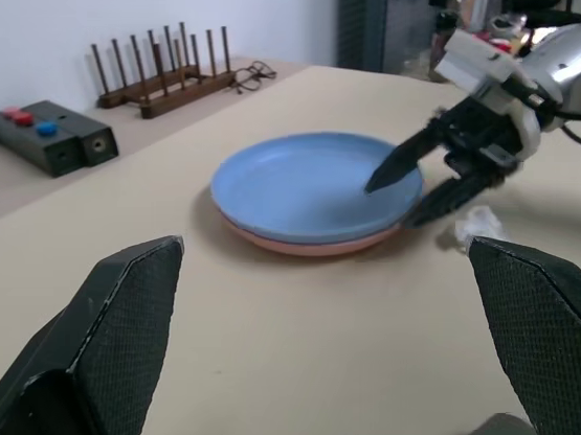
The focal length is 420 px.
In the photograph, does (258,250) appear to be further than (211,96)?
No

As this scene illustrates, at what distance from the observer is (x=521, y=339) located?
3.16 inches

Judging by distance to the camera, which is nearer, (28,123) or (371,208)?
(371,208)

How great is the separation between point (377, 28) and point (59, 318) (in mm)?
1227

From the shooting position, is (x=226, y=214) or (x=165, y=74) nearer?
(x=226, y=214)

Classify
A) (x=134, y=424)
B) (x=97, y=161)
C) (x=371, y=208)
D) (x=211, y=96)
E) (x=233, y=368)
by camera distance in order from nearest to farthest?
(x=134, y=424), (x=233, y=368), (x=371, y=208), (x=97, y=161), (x=211, y=96)

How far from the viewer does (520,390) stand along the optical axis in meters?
0.081

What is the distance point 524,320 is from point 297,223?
277 mm

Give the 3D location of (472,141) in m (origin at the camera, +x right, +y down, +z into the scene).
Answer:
(0.138, -0.057, 0.310)

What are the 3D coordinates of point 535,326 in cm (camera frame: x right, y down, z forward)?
(4.6, 2.0, 7.6)

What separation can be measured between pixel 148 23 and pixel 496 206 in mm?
617

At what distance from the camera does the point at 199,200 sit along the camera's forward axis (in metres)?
0.403

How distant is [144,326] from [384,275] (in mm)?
248

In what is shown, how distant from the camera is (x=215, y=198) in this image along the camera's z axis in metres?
0.356

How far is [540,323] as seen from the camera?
0.074m

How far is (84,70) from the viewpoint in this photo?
2.030 ft

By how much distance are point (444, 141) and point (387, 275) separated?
12.1 cm

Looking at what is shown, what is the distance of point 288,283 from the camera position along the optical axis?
299 millimetres

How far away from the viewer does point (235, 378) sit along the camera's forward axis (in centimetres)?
23.2

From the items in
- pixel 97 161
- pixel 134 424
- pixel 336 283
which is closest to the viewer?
pixel 134 424

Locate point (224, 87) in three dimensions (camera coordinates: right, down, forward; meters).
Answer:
(-0.113, -0.225, 0.709)

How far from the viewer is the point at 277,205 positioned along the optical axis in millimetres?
377

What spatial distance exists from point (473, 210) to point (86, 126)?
1.429 ft
